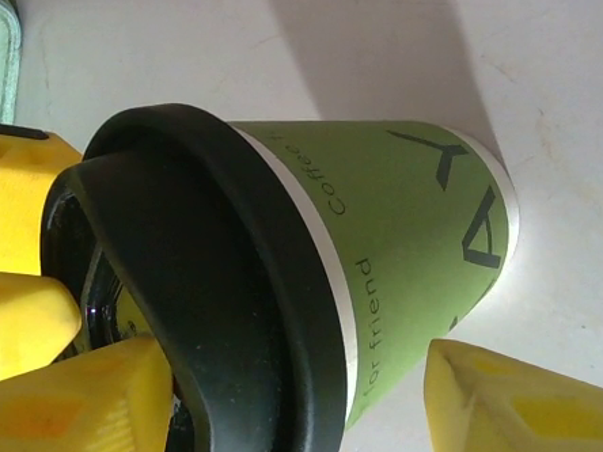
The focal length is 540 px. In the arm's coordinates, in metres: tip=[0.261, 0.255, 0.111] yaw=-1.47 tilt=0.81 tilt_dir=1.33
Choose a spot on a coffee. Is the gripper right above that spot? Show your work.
Coffee: at (405, 230)
Where the gripper would land: (301, 364)
Error right in the picture: about -0.001 m
Error up in the picture: about 0.017 m
Picture right, in the arm's axes = (cos(yaw), sin(yaw)) = (cos(-1.47), sin(-1.47)) = (0.101, -0.995)
Picture up, in the arm's axes = (-sin(yaw), cos(yaw)) = (0.995, 0.101)
Move = error right * picture right + error up * picture up = -0.001 * (0.101, -0.995) + 0.017 * (0.995, 0.101) = (0.017, 0.003) m
Goal = tip + move = (0.261, 0.255) + (0.017, 0.003) = (0.278, 0.258) m
Distance to move = sqrt(0.017^2 + 0.003^2) = 0.017 m
Lined up (within 0.02 m)? 0.017 < 0.02, so yes
